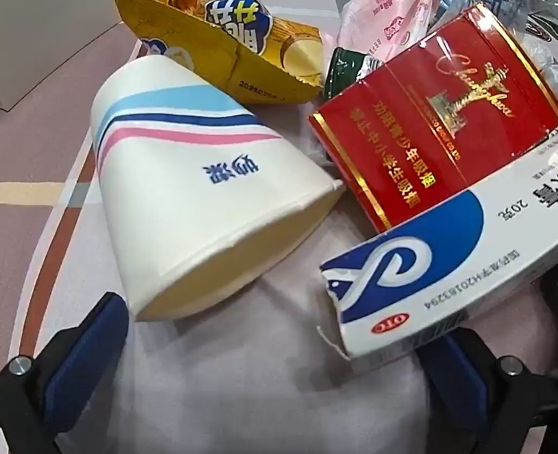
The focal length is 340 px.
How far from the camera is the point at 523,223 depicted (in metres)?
0.074

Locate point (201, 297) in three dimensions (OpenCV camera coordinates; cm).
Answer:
(-2.2, 2.1, 9.4)

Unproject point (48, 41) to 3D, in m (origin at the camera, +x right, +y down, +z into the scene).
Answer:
(-0.181, -0.142, 0.186)

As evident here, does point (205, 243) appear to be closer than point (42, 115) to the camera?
Yes

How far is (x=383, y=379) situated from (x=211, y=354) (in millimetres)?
59

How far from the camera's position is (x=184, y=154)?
95 millimetres

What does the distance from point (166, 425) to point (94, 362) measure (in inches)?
1.26

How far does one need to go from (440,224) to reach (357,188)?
33 mm

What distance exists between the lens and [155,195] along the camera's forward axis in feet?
0.281

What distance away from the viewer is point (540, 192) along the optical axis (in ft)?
0.251

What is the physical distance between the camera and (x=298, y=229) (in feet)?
0.359

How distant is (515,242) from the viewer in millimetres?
73

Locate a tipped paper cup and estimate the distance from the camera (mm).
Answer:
(196, 199), 86 mm

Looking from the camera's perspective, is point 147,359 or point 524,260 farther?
point 147,359

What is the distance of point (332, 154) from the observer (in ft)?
0.380

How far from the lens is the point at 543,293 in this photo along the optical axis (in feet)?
0.382

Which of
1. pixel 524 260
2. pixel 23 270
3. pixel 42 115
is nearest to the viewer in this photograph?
pixel 524 260

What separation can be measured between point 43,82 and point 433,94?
0.872 feet
